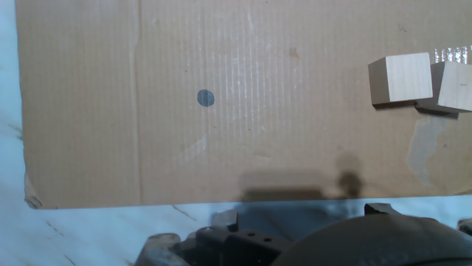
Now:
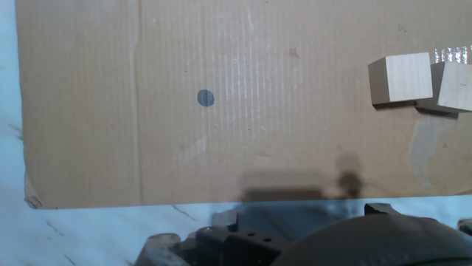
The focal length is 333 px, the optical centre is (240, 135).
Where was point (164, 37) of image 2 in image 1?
[165, 37]
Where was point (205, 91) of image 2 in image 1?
[205, 92]
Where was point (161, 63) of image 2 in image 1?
[161, 64]
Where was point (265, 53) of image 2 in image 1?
[265, 52]
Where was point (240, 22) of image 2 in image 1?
[240, 21]
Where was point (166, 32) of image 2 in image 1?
[166, 33]
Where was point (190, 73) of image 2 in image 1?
[190, 73]
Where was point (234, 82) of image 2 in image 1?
[234, 82]
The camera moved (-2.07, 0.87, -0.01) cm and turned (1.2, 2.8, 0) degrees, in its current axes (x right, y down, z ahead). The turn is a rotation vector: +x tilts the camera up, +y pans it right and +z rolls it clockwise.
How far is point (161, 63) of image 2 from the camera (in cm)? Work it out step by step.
In image 1: (161, 64)
Lens distortion: small
With the camera's turn undone = (161, 64) rotated by (-1.2, -2.8, 0) degrees = (144, 70)
Parallax in x = 144 - 161 = -17 px
Pixels from centre = 144 - 240 = -96 px
Depth = (focal length * move right - pixels from centre * move ahead) / parallax = (333 * (-2.07) - (-96) * (-0.01)) / (-17) = (-689.31 - 0.96) / (-17) = -690.27 / (-17) = 40.6 cm
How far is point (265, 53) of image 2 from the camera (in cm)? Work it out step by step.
In image 1: (265, 52)
Lens distortion: small
With the camera's turn undone = (265, 52) rotated by (-1.2, -2.8, 0) degrees = (249, 60)
Parallax in x = 249 - 265 = -16 px
Pixels from centre = 249 - 240 = 9 px
Depth = (focal length * move right - pixels from centre * move ahead) / parallax = (333 * (-2.07) - 9 * (-0.01)) / (-16) = (-689.31 - (-0.09)) / (-16) = -689.22 / (-16) = 43.1 cm
